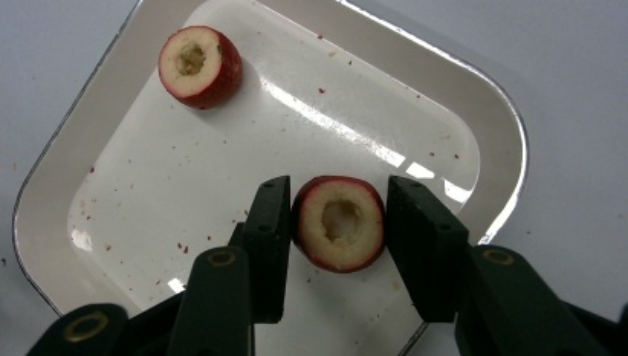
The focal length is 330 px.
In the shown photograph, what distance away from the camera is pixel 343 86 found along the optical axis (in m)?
0.122

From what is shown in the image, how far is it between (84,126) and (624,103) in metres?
0.195

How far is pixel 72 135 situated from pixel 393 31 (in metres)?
0.132

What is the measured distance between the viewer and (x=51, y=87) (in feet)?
0.529

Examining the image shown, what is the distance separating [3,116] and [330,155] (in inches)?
6.77

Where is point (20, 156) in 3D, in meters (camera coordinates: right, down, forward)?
(-0.144, -0.011, 0.161)

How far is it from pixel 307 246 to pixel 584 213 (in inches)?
3.45

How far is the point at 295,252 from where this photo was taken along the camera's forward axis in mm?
118

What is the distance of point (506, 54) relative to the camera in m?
0.113

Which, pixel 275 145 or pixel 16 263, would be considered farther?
pixel 16 263

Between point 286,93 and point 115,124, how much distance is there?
79 millimetres

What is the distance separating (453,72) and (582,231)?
0.064 metres

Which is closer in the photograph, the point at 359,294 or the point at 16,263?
the point at 359,294

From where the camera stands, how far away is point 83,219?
0.144 meters

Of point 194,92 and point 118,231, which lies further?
point 118,231

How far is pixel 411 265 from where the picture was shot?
0.079 meters

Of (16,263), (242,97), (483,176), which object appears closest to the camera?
(483,176)

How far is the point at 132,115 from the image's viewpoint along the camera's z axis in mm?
144

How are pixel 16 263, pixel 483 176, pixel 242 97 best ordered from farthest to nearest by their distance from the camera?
1. pixel 16 263
2. pixel 242 97
3. pixel 483 176

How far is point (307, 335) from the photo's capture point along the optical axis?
4.54 inches

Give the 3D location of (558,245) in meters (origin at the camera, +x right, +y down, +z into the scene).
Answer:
(0.076, 0.021, 0.104)

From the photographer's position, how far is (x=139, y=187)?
0.139 meters

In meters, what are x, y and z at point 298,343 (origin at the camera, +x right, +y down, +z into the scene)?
(-0.005, 0.058, 0.116)
